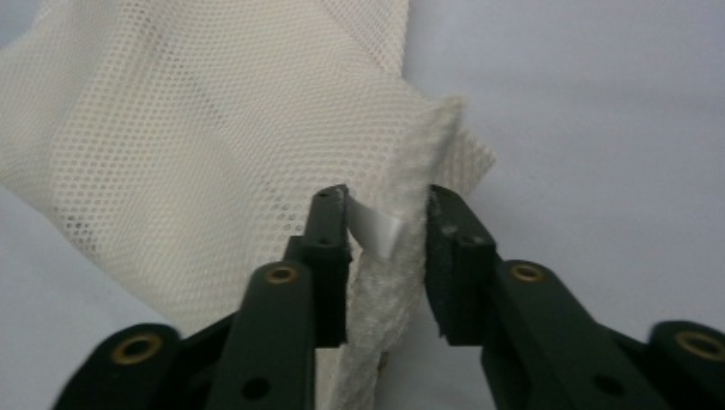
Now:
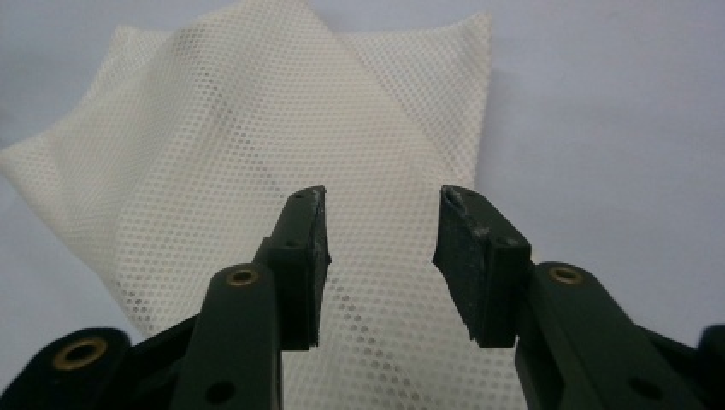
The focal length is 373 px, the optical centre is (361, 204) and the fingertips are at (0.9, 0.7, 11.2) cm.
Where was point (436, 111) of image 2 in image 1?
[360, 8]
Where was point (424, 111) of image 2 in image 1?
[348, 10]
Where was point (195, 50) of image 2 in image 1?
out of view
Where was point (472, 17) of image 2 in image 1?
out of view
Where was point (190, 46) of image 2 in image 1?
out of view
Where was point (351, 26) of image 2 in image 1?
out of view
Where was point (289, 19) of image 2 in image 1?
out of view
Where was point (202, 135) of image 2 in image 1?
[132, 60]
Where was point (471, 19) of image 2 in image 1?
out of view
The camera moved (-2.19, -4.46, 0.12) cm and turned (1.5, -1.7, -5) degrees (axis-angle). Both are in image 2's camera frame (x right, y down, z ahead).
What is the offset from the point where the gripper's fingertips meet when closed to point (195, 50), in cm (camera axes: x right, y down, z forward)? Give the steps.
In image 1: out of view, so can't triangulate
Estimated depth ≈ 24.4 cm
Right of the camera ≈ -11.0 cm
Down from the camera ≈ -10.2 cm
Offset = (right, down, depth) - fingertips = (-11.0, -10.2, 24.4) - (0.9, 0.7, 11.2) = (-11.9, -10.9, 13.2) cm
Between the fingers? no
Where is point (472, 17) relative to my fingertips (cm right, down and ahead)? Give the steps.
In image 1: out of view, so can't triangulate
Estimated depth ≈ 22.4 cm
Right of the camera = (x - centre x) × depth / focal length = (472 - 361) × 22.4 / 373 = 6.7 cm
Down from the camera = (y - centre y) × depth / focal length = (17 - 204) × 22.4 / 373 = -11.2 cm
Offset = (right, down, depth) - fingertips = (6.7, -11.2, 22.4) - (0.9, 0.7, 11.2) = (5.8, -11.9, 11.2) cm
Between the fingers? no
